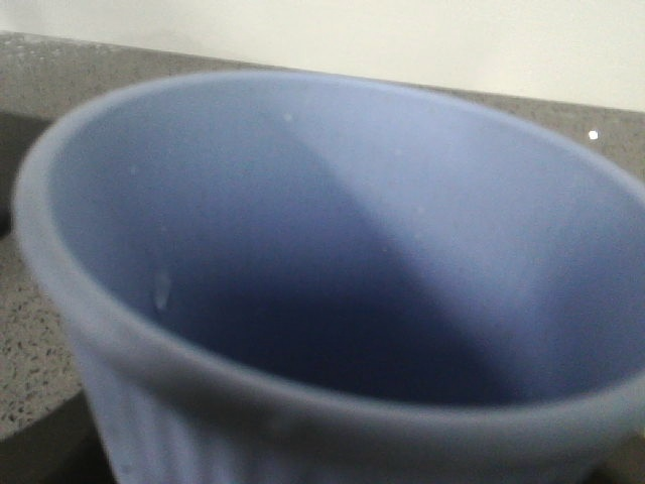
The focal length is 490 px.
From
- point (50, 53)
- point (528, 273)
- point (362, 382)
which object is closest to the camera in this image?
point (528, 273)

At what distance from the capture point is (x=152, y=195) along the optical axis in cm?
8.8

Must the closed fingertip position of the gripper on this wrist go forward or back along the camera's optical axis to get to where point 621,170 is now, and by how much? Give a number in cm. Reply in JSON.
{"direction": "forward", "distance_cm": 11.4}

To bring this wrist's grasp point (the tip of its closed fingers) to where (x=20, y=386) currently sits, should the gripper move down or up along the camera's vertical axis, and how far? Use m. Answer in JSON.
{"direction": "down", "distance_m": 0.020}

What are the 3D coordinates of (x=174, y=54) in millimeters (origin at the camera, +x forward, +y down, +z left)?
(342, -121, 104)

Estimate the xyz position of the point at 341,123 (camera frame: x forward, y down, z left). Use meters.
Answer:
(0.100, -0.022, -0.003)

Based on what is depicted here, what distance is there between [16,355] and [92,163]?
13.5cm

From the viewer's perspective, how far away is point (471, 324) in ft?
0.331

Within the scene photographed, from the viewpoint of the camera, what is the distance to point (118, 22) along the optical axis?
13.65 inches

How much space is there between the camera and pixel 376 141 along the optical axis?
10.1cm

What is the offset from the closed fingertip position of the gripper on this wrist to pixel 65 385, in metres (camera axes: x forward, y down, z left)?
(0.050, 0.020, 0.088)

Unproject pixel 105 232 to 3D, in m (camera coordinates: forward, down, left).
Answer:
(0.078, 0.000, 0.035)

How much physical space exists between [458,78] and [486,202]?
0.215 m

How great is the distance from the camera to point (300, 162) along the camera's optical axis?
10.1 cm

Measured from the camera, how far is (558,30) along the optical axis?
0.261 metres

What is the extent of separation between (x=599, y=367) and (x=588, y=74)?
0.794 ft

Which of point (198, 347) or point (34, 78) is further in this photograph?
point (34, 78)

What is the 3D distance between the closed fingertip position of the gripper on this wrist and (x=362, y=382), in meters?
0.012

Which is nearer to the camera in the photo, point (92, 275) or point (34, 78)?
point (92, 275)

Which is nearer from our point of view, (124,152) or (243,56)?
(124,152)

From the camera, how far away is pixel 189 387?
0.051 m

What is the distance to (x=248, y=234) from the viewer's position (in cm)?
10.3

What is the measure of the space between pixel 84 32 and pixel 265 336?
0.338 meters

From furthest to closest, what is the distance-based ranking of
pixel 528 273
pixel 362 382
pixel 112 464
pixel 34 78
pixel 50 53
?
pixel 50 53 > pixel 34 78 > pixel 362 382 > pixel 528 273 > pixel 112 464

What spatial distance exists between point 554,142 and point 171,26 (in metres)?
0.308

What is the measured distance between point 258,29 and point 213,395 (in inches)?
11.89

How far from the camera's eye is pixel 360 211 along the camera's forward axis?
0.345 ft
